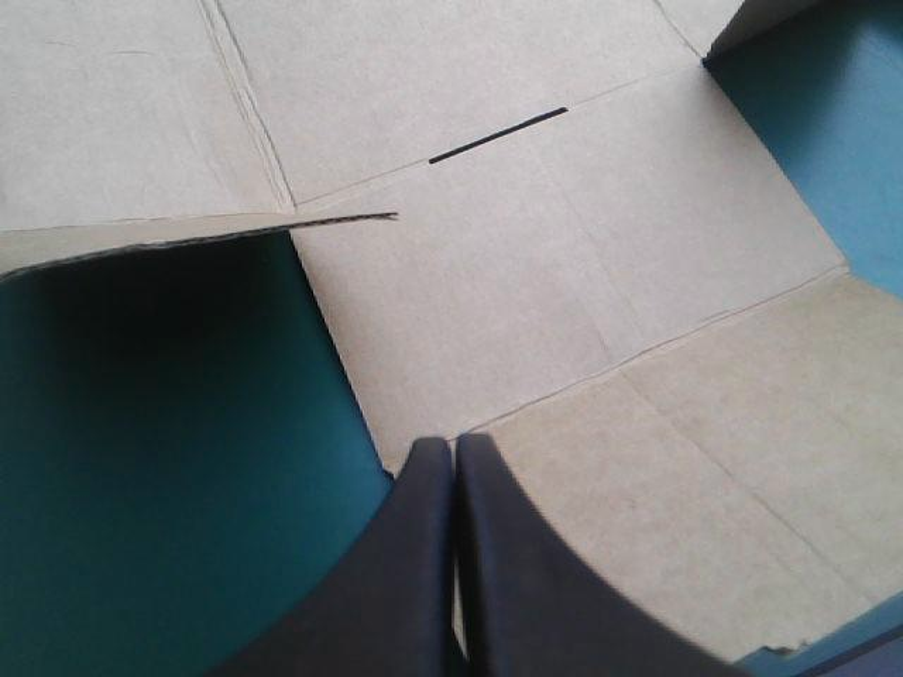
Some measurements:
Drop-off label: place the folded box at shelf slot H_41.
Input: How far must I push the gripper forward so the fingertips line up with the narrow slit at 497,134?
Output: 6.9 inches
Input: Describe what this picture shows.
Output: A partly unfolded piece of brown cardboard with creases and a dark slot lies on a blue-green surface, with dark gripper fingers at the bottom edge.
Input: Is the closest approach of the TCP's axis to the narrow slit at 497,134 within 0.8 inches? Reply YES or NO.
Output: NO
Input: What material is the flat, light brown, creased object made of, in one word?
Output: Cardboard
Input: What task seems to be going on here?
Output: A gripper seems to be folding or unfolding a cardboard box.
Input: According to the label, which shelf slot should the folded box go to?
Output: The folded box should go to shelf slot H_41.
